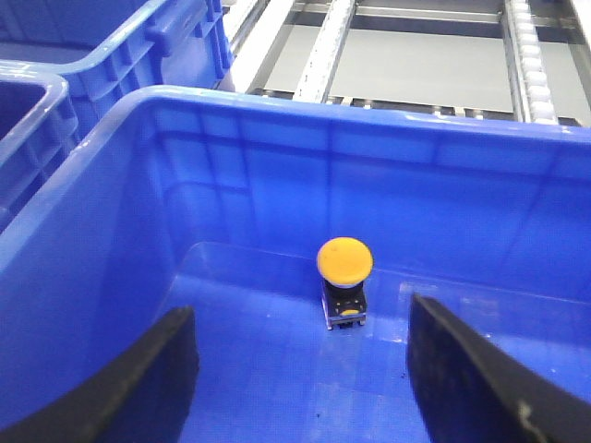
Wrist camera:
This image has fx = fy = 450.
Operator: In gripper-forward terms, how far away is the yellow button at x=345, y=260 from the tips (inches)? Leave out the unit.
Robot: 6.8
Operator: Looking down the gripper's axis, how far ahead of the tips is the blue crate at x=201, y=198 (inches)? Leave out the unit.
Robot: 9.8
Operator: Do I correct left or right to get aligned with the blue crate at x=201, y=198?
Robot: left
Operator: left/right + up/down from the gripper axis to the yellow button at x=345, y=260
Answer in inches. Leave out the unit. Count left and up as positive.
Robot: -1.3, -2.6
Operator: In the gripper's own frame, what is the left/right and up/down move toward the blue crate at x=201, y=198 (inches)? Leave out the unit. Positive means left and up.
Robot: 3.0, -1.9
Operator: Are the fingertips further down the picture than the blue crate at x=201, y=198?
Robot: yes
